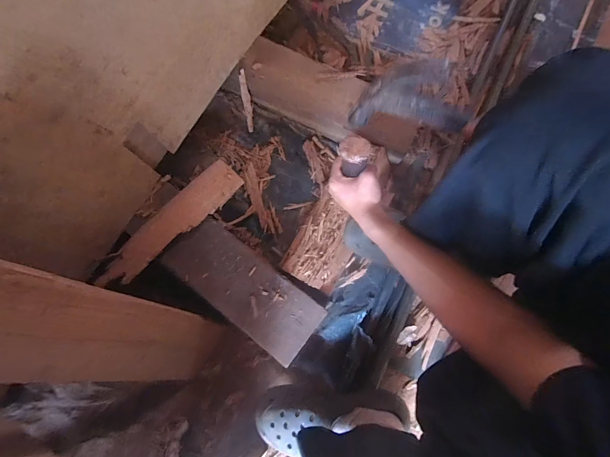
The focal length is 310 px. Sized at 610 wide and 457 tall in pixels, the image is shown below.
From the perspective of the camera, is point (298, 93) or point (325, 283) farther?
point (298, 93)

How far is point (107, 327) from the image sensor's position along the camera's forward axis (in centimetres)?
39.3

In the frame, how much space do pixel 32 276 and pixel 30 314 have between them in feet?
0.153

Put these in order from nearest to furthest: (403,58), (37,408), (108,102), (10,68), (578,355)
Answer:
(578,355)
(10,68)
(108,102)
(37,408)
(403,58)

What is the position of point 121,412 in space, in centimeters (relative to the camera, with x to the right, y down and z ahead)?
(-34.0, 34.0, 56.7)

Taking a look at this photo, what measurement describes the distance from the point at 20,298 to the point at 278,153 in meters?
0.464

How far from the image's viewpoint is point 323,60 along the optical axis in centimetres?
73.2

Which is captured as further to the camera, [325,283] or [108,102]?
[325,283]

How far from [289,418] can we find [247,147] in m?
0.517

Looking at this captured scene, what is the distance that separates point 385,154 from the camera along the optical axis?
0.609 meters

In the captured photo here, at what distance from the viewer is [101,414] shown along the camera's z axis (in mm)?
545

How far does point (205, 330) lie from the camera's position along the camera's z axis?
1.788 ft

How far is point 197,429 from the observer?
1.835 ft

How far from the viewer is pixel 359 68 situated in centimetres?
72.4

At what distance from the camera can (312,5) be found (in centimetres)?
74.7

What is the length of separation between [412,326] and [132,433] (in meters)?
0.544

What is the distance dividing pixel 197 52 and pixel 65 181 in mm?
299

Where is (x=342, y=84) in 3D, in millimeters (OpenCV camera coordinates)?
(77, -294, 624)

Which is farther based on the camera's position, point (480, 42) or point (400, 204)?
point (480, 42)

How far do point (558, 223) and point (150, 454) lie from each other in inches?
26.51

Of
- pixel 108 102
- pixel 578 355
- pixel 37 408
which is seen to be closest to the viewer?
pixel 578 355

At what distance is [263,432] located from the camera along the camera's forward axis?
49.9 centimetres

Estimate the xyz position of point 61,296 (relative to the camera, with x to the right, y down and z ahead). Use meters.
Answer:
(-0.261, 0.072, 0.328)
